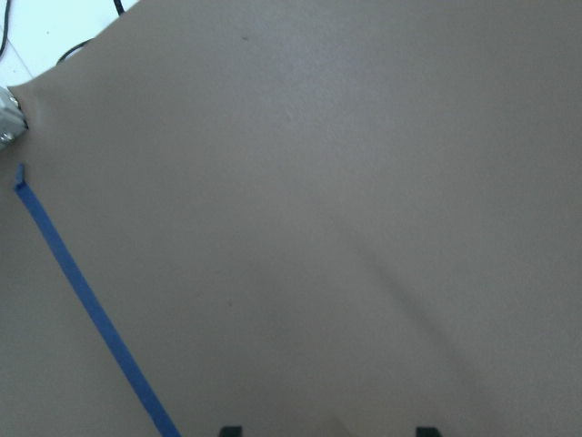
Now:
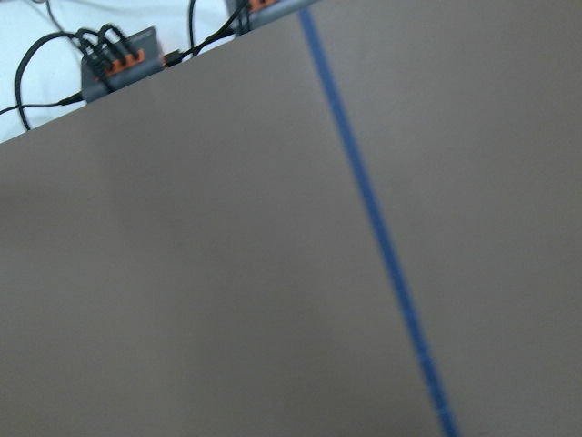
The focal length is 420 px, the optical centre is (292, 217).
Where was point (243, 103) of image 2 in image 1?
out of view
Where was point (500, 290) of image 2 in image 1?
out of view
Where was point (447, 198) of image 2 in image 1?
out of view
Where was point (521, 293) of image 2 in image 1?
out of view
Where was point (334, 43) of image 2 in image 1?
out of view
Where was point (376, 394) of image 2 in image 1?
out of view
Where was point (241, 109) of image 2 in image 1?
out of view
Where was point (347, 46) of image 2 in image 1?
out of view
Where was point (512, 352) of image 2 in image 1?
out of view
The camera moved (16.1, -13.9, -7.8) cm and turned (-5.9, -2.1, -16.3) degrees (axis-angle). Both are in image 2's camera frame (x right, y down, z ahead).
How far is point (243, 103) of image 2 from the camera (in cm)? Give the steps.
Match in image 1: out of view, so can't triangulate
Depth ≈ 33.4 cm
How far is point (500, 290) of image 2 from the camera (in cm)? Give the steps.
Match in image 1: out of view, so can't triangulate
Depth ≈ 28.8 cm
